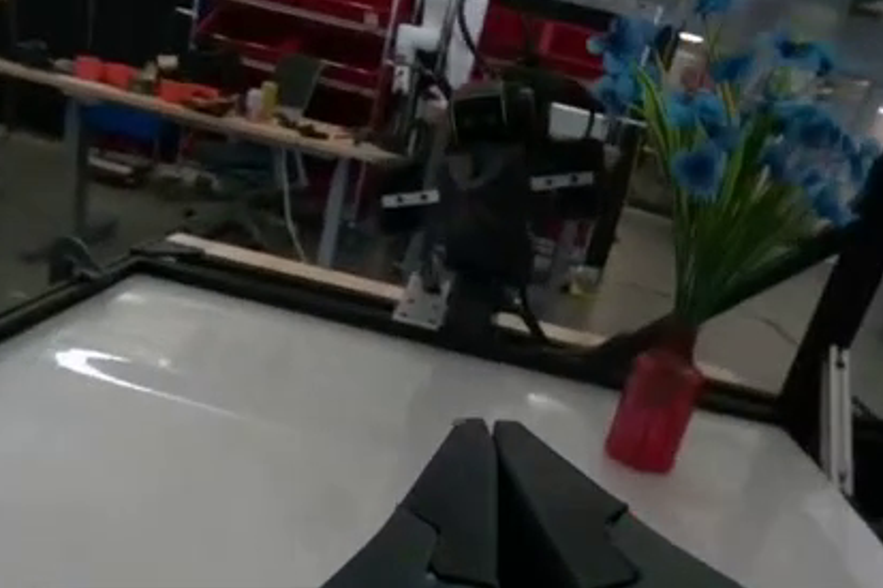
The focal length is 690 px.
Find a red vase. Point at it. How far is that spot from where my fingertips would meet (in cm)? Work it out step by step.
Where the fingertips would meet: pixel (501, 459), depth ≈ 11.0 cm
Red vase: pixel (661, 392), depth ≈ 57.0 cm
Ahead = object depth - fingertip depth = 57.0 - 11.0 = 46.0 cm
Right of the fingertips ≈ 17.5 cm
Down from the fingertips ≈ 2.6 cm
Straight-line distance = √(ahead² + right² + down²) = √(46.0² + 17.5² + 2.6²) = 49.3 cm
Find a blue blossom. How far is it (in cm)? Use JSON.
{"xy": [695, 163], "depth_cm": 44.1}
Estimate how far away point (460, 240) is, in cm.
71.2
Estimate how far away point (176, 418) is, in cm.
50.6
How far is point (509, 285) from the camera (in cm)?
73.6
